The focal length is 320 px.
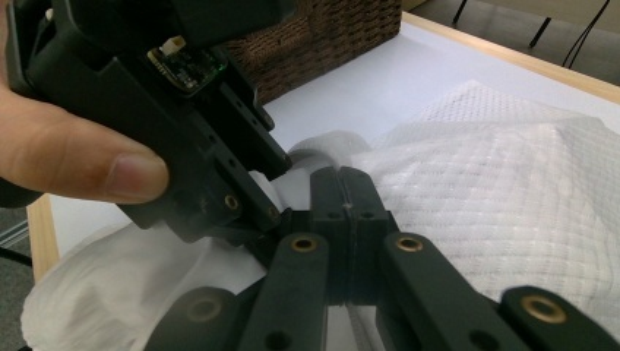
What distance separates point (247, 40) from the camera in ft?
1.037

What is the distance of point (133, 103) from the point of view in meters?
0.070

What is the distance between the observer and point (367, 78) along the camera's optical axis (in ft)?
1.278

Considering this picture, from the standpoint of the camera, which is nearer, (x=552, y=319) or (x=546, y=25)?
(x=552, y=319)

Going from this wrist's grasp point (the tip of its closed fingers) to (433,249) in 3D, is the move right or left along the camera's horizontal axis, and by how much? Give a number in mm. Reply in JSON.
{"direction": "right", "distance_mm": 26}

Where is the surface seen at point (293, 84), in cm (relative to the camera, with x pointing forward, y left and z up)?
(38.9, 1.9, 11.3)

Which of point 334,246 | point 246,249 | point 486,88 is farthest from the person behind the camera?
point 486,88

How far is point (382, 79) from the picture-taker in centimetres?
38.3

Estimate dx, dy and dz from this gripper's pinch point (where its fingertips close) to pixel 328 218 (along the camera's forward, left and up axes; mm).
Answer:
(-10, 3, -5)

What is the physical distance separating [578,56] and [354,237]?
162.4cm

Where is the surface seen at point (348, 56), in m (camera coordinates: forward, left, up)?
(0.409, -0.052, 0.155)

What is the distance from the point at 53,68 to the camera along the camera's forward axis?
0.065 m

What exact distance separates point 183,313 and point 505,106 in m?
0.360

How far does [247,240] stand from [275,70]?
280 mm

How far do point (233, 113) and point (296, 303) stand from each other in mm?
77

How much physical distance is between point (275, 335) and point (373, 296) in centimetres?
4.9

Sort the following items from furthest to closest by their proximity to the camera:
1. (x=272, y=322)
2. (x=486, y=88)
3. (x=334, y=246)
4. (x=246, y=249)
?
(x=486, y=88) > (x=246, y=249) > (x=334, y=246) > (x=272, y=322)

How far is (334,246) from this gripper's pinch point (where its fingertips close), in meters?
0.018

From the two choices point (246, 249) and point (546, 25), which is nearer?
point (246, 249)

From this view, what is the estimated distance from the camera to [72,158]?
0.065m

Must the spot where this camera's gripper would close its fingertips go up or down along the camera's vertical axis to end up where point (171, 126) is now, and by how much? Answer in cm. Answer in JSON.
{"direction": "up", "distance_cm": 2.0}

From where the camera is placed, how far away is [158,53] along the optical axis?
7.4cm

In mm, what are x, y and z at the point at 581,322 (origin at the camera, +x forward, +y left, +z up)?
(65, -56, -30)

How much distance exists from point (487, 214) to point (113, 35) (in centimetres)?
20.9

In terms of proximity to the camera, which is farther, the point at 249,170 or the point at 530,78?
the point at 530,78

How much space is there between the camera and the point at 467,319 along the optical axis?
0.063 m

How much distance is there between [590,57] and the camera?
1225 millimetres
